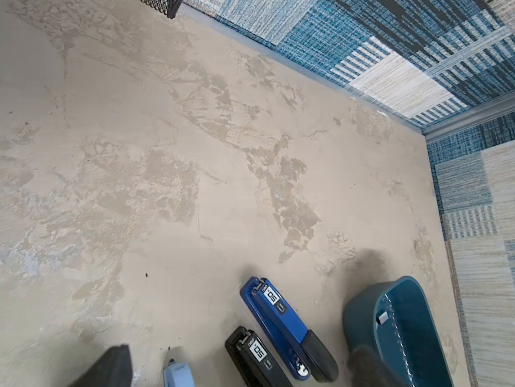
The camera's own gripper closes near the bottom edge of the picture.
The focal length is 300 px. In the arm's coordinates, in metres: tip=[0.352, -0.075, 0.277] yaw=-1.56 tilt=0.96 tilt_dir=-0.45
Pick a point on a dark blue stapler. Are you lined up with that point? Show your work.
Dark blue stapler: at (302, 351)
Going straight down, the gripper lands at: (94, 330)
Gap right in the picture: about 0.235 m
Gap up in the picture: about -0.029 m
Picture right, in the arm's axes = (cos(yaw), sin(yaw)) = (cos(-1.56), sin(-1.56)) = (0.011, -1.000)
Picture up, in the arm's axes = (-sin(yaw), cos(yaw)) = (1.000, 0.011)
Move = gap right * picture right + gap up * picture up = 0.235 * (0.011, -1.000) + (-0.029) * (1.000, 0.011) = (-0.026, -0.235) m
Goal = tip + move = (0.352, -0.075) + (-0.026, -0.235) = (0.326, -0.310) m
Length of the move = sqrt((-0.026)^2 + (-0.235)^2) = 0.236 m
Lined up (within 0.02 m)? 0.236 >= 0.02, so no
